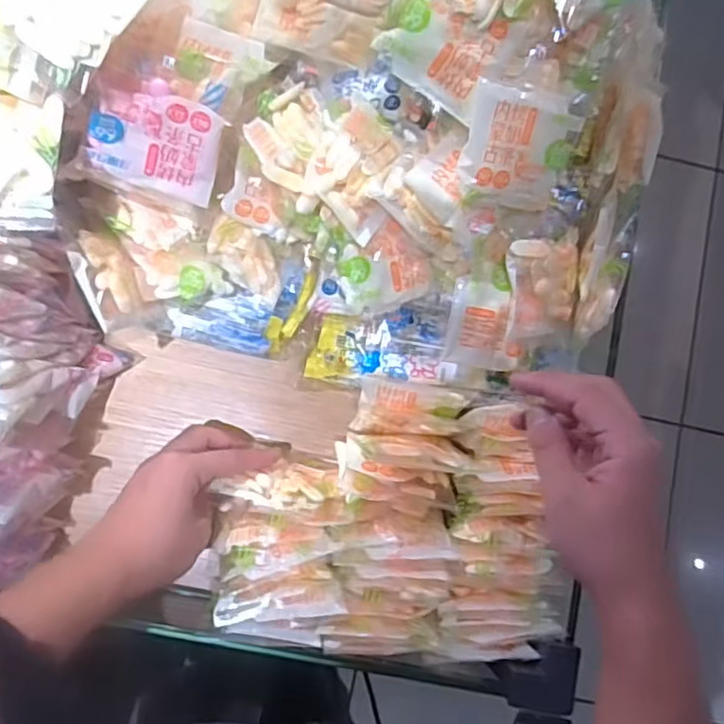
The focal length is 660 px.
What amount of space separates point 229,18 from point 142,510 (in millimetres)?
328

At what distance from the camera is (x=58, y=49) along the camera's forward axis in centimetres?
34.6

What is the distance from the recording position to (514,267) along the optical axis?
0.492 metres

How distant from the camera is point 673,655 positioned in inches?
13.33

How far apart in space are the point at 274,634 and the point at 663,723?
25.5 centimetres

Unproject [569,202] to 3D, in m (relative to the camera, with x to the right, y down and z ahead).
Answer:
(0.170, -0.130, 0.539)

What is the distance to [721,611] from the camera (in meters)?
1.518

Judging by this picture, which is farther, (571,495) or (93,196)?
(93,196)

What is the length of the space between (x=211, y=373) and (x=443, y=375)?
203 millimetres

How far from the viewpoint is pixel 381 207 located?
1.588 feet

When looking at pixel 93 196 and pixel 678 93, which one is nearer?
pixel 93 196

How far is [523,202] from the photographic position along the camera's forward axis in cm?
47.5

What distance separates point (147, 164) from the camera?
43.2cm

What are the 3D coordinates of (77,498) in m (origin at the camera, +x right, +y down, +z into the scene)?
(-0.241, 0.115, 0.557)

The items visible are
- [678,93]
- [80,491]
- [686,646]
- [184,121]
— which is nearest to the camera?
[686,646]

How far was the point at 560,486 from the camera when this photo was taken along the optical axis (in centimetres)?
37.0

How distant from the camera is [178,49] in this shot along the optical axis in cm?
40.6

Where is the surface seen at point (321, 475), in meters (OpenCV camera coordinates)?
(-0.033, 0.093, 0.539)

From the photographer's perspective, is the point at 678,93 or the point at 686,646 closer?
the point at 686,646

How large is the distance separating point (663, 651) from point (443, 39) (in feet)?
1.254

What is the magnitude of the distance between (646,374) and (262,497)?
129.6 cm

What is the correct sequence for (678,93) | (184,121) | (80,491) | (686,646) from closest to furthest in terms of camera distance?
(686,646) → (184,121) → (80,491) → (678,93)

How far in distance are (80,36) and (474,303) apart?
1.036 ft
